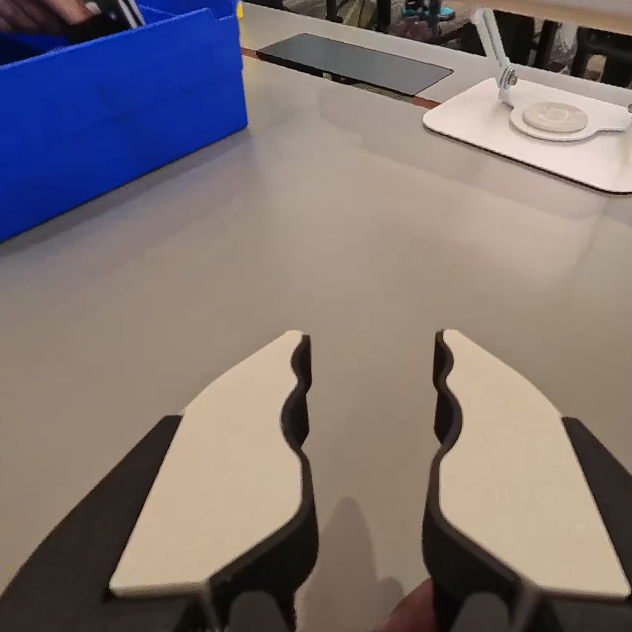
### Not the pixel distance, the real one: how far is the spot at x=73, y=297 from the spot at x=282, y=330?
approx. 14.8 cm

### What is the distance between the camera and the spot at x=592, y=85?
approx. 50.9 cm

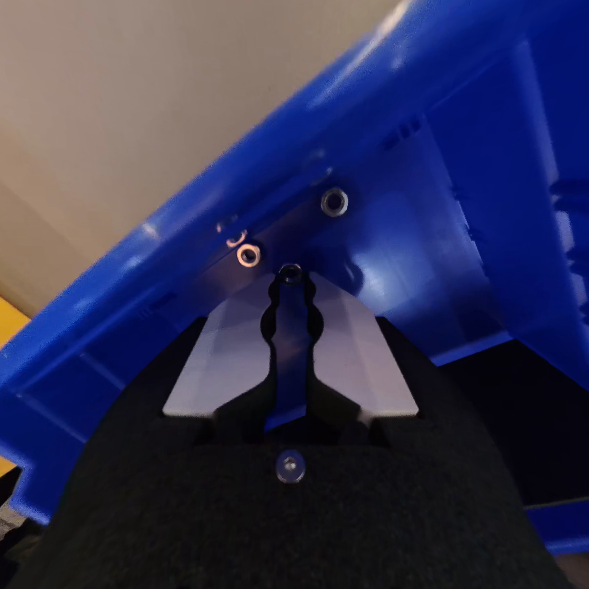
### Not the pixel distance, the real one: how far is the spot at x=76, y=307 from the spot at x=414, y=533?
approx. 7.7 cm

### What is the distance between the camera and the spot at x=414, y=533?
approx. 4.1 cm

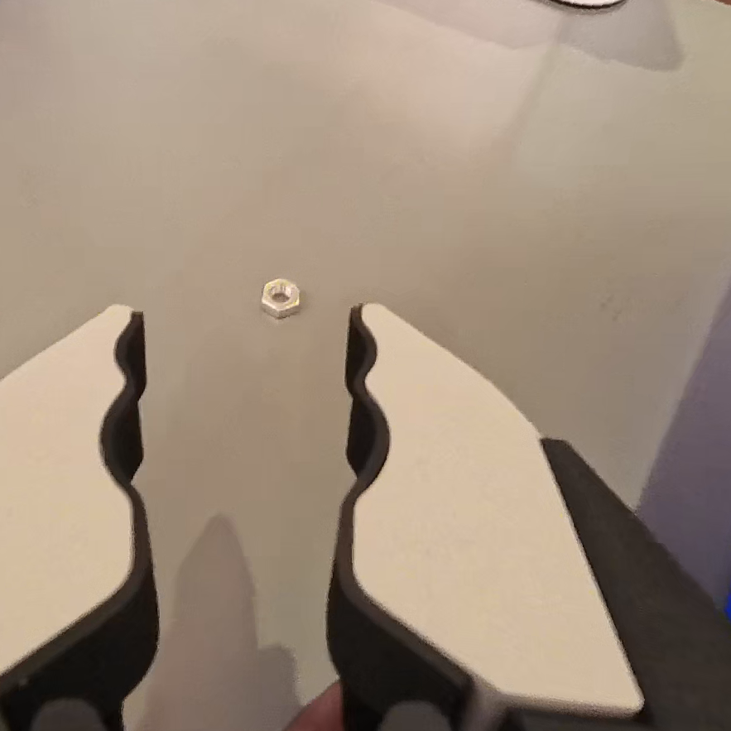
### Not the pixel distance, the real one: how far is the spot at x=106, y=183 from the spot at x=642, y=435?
approx. 22.5 cm

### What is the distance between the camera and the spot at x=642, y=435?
approx. 24.7 cm

